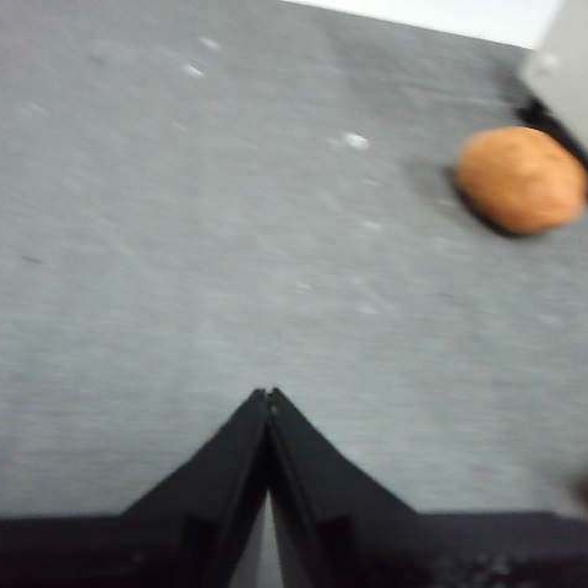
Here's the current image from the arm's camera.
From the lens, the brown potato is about 0.349 meters away.
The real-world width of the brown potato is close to 0.087 meters.
